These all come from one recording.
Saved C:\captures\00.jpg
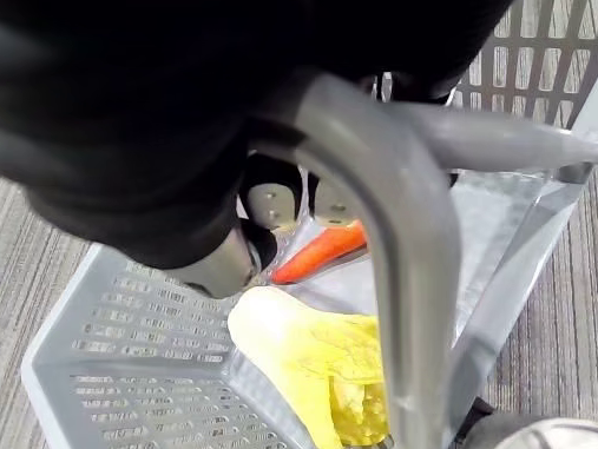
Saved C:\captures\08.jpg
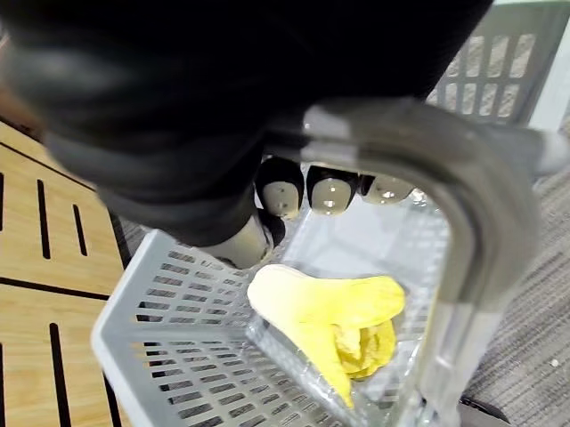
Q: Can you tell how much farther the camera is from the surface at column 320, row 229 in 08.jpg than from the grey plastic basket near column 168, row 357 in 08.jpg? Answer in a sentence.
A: The surface at column 320, row 229 in 08.jpg is farther by 11.1cm.
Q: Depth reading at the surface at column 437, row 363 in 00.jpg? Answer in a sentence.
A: It's 8.6cm away.
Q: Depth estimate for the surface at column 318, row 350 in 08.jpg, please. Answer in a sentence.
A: That's 29.5cm.
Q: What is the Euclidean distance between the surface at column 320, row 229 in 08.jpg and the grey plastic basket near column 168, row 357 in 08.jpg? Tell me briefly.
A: Roughly 23.5cm in a straight line.
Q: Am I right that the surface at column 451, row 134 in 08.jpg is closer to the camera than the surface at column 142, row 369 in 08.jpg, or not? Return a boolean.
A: true
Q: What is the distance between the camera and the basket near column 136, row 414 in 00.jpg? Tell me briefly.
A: Depth: 24.4cm.
